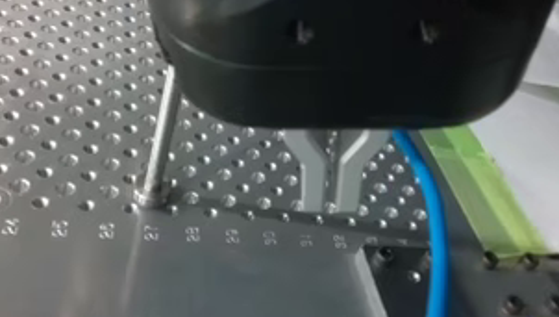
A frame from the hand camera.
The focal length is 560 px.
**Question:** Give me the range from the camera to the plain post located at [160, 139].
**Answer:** Relative to the camera, the plain post located at [160, 139] sits at a depth of 0.260 meters.

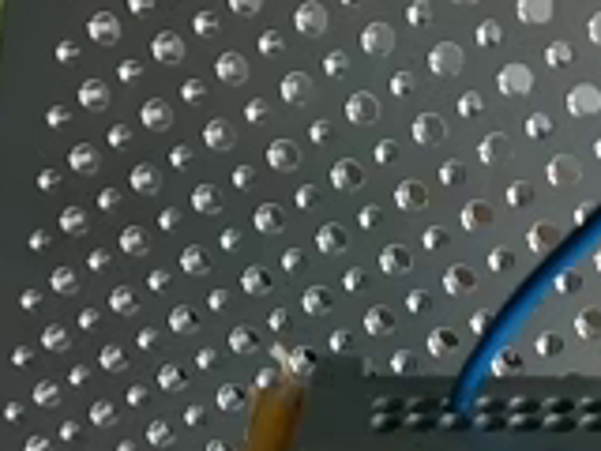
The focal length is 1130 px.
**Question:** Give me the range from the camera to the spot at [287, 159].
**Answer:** Relative to the camera, the spot at [287, 159] sits at a depth of 0.338 meters.

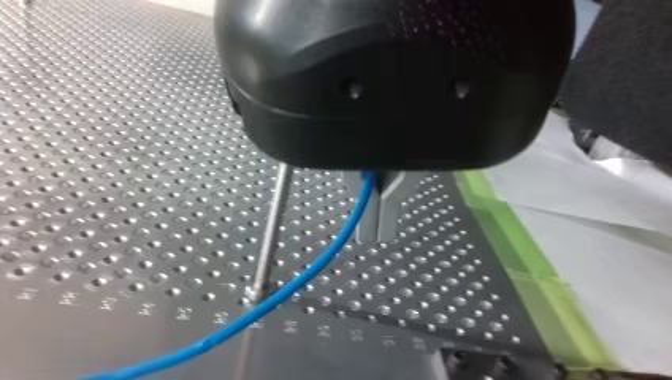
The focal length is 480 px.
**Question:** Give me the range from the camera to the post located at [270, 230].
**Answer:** Relative to the camera, the post located at [270, 230] sits at a depth of 0.270 meters.

